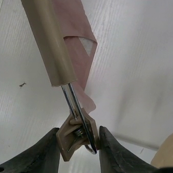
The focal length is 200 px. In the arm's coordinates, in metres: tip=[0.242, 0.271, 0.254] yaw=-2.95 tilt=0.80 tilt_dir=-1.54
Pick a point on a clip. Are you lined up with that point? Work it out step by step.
Clip: at (76, 134)
Going straight down, the gripper lands at: (79, 130)
Offset right in the picture ≈ -0.003 m
Offset up in the picture ≈ -0.001 m
Picture right, in the arm's axes = (cos(yaw), sin(yaw)) = (cos(-2.95), sin(-2.95)) = (-0.982, -0.190)
Picture up, in the arm's axes = (-sin(yaw), cos(yaw)) = (0.190, -0.982)
Move = offset right * picture right + offset up * picture up = -0.003 * (-0.982, -0.190) + (-0.001) * (0.190, -0.982) = (0.003, 0.002) m
Goal = tip + move = (0.242, 0.271) + (0.003, 0.002) = (0.245, 0.273) m
Distance to move = sqrt(0.003^2 + 0.002^2) = 0.004 m
Lined up (within 0.02 m)? 0.004 < 0.02, so yes
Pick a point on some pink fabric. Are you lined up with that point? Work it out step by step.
Pink fabric: at (73, 26)
Going straight down, the gripper lands at: (79, 130)
Offset right in the picture ≈ 0.018 m, after correcting for the viewing angle (in raw pixels, the point is left of the landing spot)
Offset up in the picture ≈ 0.138 m
Picture right, in the arm's axes = (cos(yaw), sin(yaw)) = (cos(-2.95), sin(-2.95)) = (-0.982, -0.190)
Picture up, in the arm's axes = (-sin(yaw), cos(yaw)) = (0.190, -0.982)
Move = offset right * picture right + offset up * picture up = 0.018 * (-0.982, -0.190) + 0.138 * (0.190, -0.982) = (0.009, -0.139) m
Goal = tip + move = (0.242, 0.271) + (0.009, -0.139) = (0.251, 0.132) m
Distance to move = sqrt(0.009^2 + (-0.139)^2) = 0.139 m
Lined up (within 0.02 m)? 0.139 >= 0.02, so no
